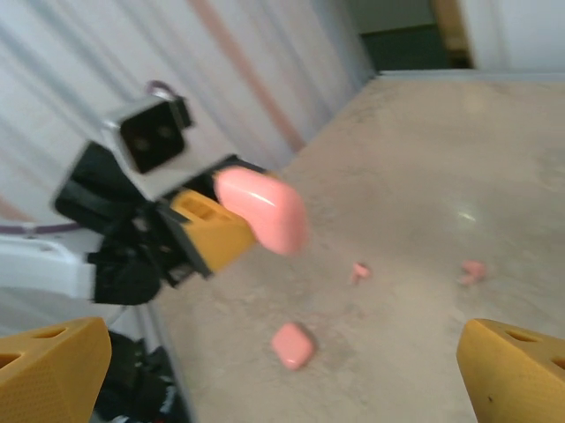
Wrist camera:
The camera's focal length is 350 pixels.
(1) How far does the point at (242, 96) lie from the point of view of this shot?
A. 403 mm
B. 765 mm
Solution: B
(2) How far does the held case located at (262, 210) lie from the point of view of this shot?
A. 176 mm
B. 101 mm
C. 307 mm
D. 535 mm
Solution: A
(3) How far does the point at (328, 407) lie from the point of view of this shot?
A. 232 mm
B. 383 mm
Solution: B
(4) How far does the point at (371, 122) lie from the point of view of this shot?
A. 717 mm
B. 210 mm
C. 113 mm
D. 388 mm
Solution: A
